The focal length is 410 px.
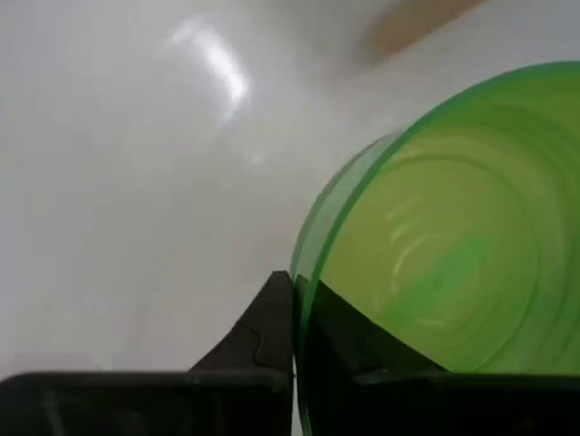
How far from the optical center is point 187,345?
0.777ft

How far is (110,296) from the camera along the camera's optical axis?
0.222 m

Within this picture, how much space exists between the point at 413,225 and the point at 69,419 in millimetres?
116

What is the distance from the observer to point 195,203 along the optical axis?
0.227 m

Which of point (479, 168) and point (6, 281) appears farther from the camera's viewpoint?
point (6, 281)

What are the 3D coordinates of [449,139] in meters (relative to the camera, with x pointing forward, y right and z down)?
(0.128, 0.049, -0.024)

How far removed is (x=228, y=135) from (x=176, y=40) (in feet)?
0.188

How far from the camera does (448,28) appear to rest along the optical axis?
24.9 cm

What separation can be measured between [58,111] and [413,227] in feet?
0.609

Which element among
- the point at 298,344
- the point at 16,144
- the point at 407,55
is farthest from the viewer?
the point at 407,55

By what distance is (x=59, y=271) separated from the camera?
0.213 meters

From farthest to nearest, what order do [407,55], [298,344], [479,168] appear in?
[407,55]
[479,168]
[298,344]

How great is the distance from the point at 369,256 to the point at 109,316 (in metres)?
0.165

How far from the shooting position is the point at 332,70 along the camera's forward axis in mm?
238

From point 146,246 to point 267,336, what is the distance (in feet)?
0.567

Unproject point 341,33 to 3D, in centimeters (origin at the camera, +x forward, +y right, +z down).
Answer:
(23.6, 2.9, -10.6)

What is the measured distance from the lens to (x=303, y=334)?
0.279 ft

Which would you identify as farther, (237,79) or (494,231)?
(237,79)

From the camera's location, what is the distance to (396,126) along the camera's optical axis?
0.252 m

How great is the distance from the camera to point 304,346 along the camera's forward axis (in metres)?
0.085

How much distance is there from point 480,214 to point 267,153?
0.130m

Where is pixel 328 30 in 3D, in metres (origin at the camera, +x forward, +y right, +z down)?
(0.234, 0.022, -0.107)

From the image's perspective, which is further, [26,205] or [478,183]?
[26,205]
